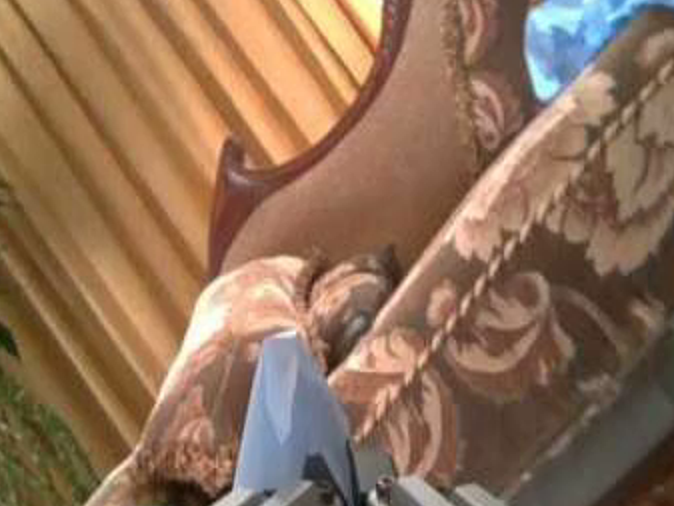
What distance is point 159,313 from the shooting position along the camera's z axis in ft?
8.44

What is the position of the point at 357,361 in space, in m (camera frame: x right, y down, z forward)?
(0.026, 0.110, 0.884)

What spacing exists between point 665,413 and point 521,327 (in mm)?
221

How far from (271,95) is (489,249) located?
1.74 meters

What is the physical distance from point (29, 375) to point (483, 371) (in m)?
2.31

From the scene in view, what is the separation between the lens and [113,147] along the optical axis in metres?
2.48

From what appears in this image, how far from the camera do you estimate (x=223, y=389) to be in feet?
3.42

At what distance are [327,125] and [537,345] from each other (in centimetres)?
172.5

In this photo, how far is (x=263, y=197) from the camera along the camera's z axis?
5.903 feet

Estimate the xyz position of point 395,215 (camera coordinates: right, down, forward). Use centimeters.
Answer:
(14.0, -7.0, 160.4)

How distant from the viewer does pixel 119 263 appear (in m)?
2.55

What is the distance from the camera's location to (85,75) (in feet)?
7.99

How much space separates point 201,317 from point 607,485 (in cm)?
82.8

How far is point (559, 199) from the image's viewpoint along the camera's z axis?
2.499ft

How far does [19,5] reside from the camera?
240.1 centimetres

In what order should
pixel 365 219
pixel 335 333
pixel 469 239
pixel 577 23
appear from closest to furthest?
pixel 469 239
pixel 577 23
pixel 335 333
pixel 365 219

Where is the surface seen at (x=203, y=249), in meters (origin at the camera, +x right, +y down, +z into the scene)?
(-0.527, -0.012, 2.532)

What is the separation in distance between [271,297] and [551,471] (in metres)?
0.64

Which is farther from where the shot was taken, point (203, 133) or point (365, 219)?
point (203, 133)

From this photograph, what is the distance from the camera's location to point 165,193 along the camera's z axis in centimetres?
250.5

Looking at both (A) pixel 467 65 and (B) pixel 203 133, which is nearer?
(A) pixel 467 65

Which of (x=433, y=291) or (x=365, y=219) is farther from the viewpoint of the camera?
(x=365, y=219)

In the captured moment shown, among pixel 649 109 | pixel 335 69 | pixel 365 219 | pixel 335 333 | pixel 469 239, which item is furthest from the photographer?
pixel 335 69
